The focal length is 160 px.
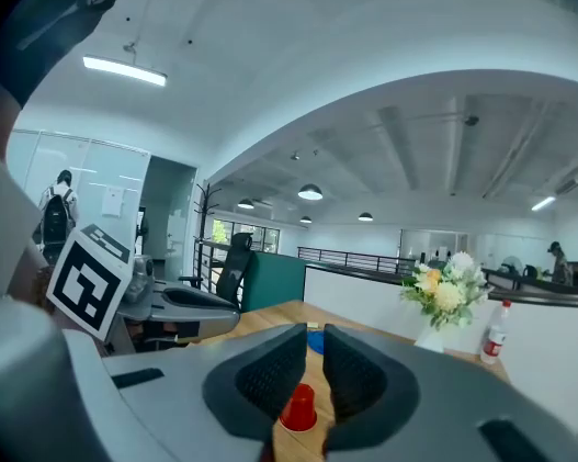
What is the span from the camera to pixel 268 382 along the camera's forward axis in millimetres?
63

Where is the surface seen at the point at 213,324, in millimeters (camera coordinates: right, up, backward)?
(-81, -94, -151)

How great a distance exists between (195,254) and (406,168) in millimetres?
5185

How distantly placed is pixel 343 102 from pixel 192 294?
4.550ft

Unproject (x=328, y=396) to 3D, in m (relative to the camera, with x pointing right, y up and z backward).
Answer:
(0.075, -0.371, -0.260)

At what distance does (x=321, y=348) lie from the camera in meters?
0.44

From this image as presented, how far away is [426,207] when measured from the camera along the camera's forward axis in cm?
409.3

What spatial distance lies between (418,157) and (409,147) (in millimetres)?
435

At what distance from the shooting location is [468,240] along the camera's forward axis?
3231 millimetres

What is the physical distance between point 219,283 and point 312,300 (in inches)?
40.49

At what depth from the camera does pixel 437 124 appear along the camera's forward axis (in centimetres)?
195.8

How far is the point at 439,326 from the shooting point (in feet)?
0.75

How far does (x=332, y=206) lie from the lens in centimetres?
566.2

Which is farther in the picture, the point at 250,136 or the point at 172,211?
the point at 172,211

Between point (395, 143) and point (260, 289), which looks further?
point (395, 143)

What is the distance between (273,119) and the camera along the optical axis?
1.62 m

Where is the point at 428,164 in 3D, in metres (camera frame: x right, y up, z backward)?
(3.254, 1.709, -3.022)

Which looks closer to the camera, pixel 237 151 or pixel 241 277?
pixel 241 277

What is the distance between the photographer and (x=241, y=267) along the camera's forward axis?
1.36 metres

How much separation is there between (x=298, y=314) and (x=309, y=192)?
2.79 m

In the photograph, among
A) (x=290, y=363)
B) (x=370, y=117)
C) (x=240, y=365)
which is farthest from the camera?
(x=370, y=117)

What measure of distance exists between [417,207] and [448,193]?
3.593ft

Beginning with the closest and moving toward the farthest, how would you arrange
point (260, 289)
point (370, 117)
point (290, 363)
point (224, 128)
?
1. point (290, 363)
2. point (260, 289)
3. point (370, 117)
4. point (224, 128)
